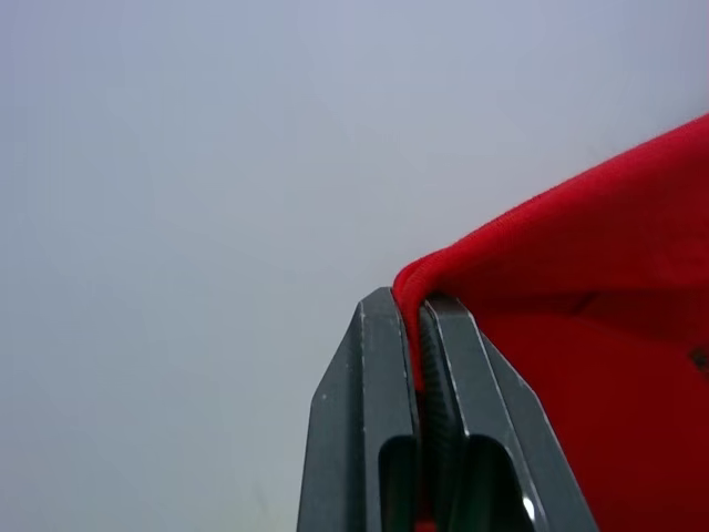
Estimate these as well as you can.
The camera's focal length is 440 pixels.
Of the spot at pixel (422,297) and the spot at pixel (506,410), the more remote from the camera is the spot at pixel (422,297).
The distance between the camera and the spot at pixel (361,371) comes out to 2.7 inches.
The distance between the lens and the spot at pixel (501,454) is 2.4 inches.
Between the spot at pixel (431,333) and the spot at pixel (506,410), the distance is 0.7 inches.
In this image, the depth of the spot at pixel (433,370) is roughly 2.8 inches.
